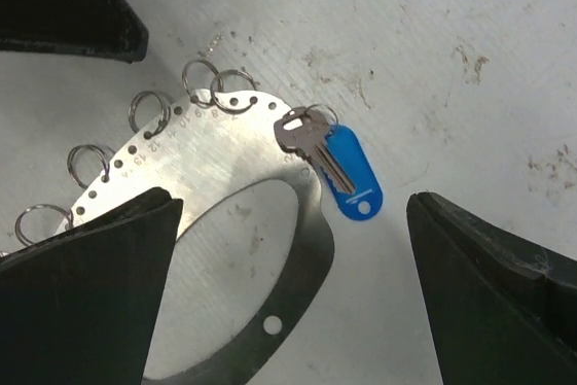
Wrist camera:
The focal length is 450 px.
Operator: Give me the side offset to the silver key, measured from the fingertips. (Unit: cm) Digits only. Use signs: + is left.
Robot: -0.4
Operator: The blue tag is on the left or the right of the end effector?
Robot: right
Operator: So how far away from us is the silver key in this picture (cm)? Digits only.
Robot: 22.0
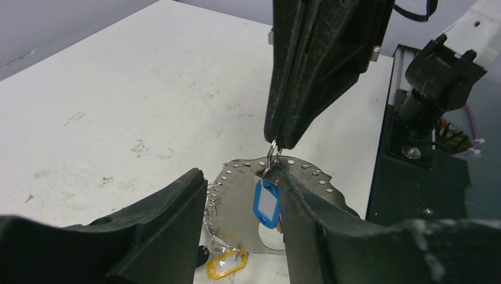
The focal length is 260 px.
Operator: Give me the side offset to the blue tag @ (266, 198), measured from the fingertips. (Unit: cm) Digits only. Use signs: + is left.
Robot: -1.7
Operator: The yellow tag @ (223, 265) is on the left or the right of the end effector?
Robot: left
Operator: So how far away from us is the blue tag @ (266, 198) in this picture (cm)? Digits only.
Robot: 16.5
